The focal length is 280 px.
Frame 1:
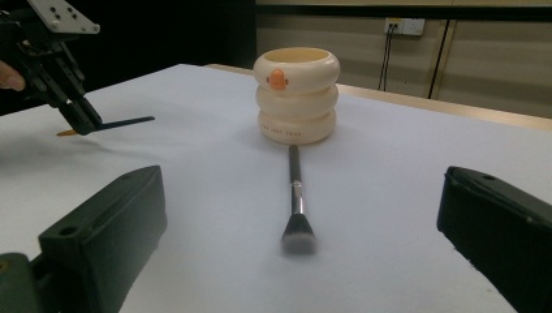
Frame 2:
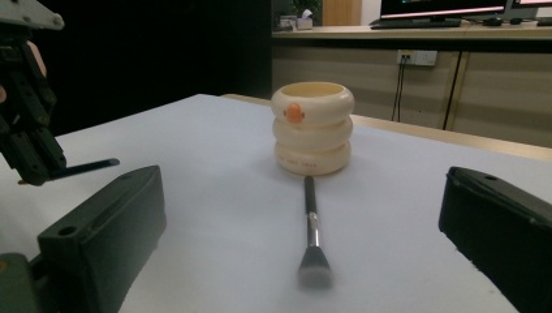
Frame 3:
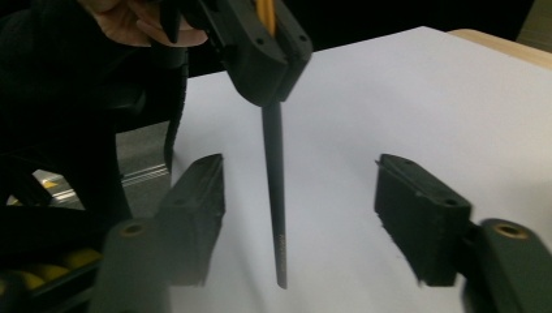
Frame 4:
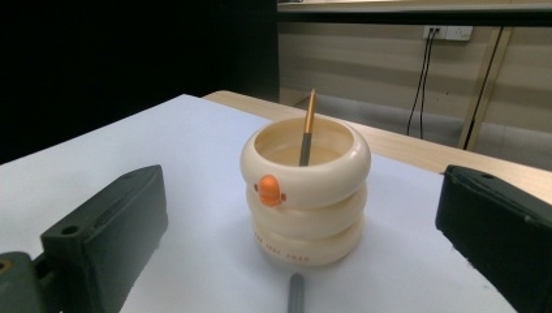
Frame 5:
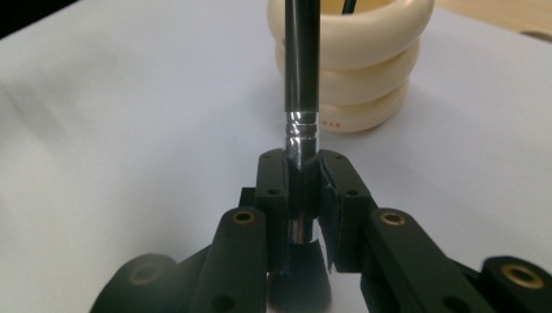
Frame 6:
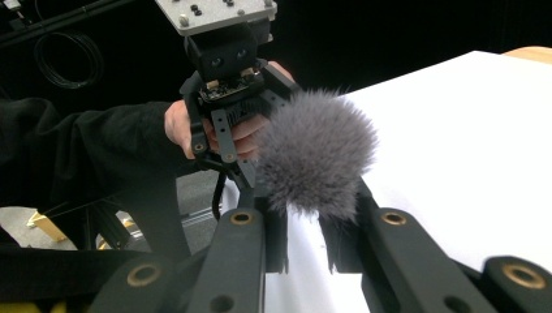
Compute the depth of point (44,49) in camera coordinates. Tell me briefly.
Maybe 104.6 centimetres.
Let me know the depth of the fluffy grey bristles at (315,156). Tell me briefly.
It's about 7.4 centimetres away.
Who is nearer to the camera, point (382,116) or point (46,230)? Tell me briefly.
That would be point (382,116).
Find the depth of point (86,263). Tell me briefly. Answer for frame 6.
31.9 centimetres.
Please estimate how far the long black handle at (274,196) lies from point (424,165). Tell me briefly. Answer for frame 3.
My estimate is 20.4 centimetres.
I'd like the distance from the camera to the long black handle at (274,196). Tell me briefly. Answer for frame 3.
The camera is 13.1 centimetres from the long black handle at (274,196).
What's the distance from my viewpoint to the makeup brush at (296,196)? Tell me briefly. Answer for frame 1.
25.5 centimetres from the camera.
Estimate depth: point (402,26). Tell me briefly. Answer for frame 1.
Estimated at 132.1 centimetres.
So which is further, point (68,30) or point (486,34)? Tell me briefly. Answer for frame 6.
Farther: point (68,30)
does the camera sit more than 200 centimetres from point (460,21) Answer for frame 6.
no
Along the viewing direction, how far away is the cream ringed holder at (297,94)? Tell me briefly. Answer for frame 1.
I'd estimate 31.2 centimetres.
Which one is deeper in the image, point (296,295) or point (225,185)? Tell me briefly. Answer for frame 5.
It would be point (225,185).
